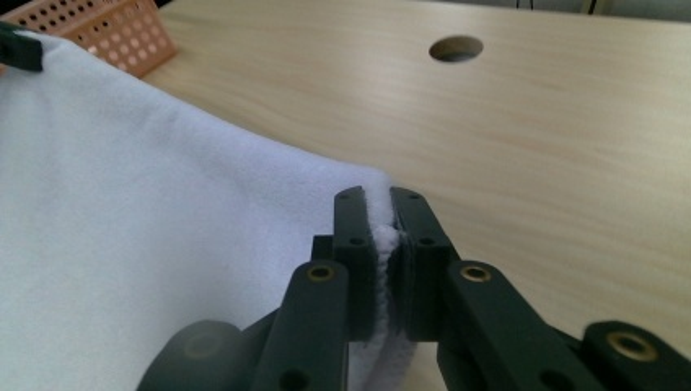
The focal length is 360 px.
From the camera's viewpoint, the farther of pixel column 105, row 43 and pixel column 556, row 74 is pixel column 105, row 43.
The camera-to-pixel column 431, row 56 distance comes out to 33.6 centimetres.
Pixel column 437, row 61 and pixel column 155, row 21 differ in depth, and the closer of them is pixel column 437, row 61.
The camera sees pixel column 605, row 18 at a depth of 31.2 centimetres.
